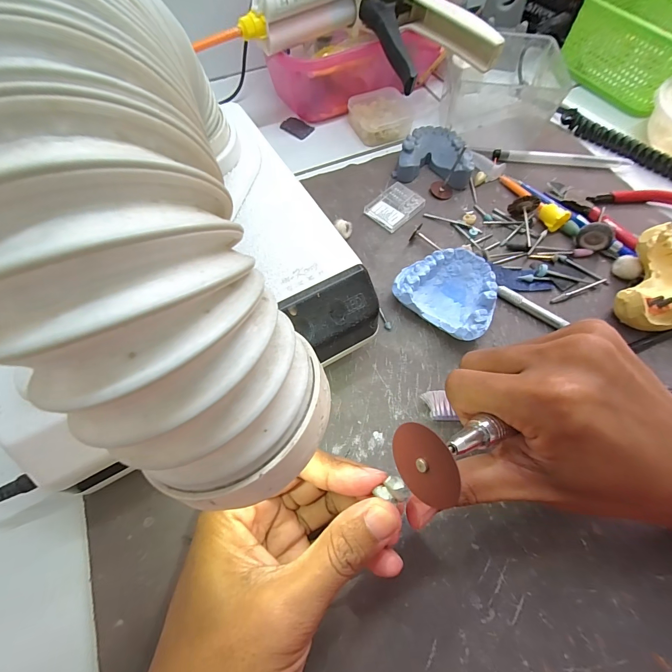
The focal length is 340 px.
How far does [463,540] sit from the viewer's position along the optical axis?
0.629ft

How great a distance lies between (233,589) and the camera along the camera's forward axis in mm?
130

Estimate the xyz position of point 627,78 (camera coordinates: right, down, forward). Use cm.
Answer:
(30.1, -26.7, 35.3)

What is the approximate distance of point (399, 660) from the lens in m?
0.170

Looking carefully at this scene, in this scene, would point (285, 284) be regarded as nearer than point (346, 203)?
Yes

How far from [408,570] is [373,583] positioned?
20mm

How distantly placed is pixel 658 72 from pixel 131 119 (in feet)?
1.615

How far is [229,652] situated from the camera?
115 millimetres

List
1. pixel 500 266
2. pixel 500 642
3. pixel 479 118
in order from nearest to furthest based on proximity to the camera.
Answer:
pixel 500 642 < pixel 500 266 < pixel 479 118

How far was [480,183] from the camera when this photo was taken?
12.40 inches

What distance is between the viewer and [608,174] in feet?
1.070

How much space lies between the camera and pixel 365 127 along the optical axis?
33.2 centimetres

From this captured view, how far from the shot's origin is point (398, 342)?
0.804ft

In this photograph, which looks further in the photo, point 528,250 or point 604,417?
point 528,250

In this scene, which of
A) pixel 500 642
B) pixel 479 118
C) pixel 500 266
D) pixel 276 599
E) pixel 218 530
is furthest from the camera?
pixel 479 118

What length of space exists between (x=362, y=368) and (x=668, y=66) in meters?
0.416

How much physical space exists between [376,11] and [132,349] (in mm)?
367

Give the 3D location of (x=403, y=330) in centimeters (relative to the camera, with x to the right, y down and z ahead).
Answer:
(4.9, -0.4, 24.9)

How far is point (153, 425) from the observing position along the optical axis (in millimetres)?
71

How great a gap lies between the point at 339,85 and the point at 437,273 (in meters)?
0.242

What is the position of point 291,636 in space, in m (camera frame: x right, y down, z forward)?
(-0.015, 0.104, 0.118)

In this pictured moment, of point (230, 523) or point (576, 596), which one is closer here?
point (230, 523)

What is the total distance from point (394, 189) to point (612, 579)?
304 millimetres
